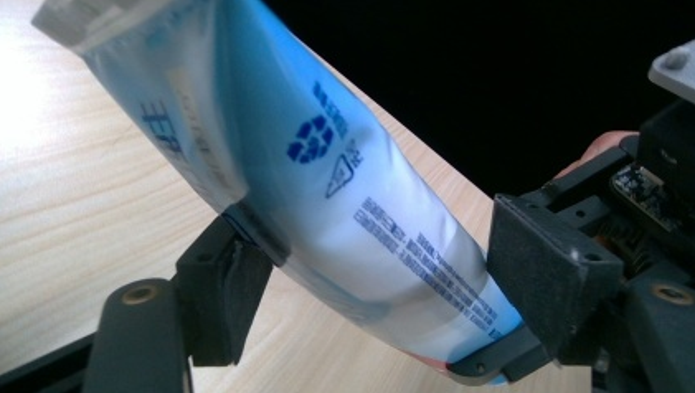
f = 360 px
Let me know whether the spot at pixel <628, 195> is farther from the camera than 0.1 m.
Yes
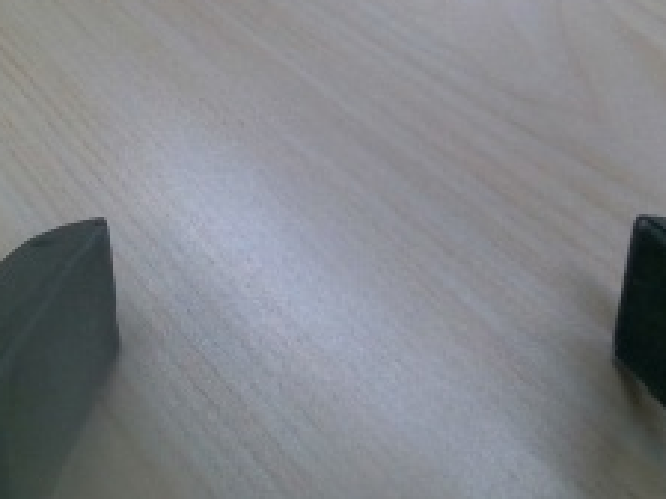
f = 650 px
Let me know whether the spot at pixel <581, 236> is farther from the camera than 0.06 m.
Yes
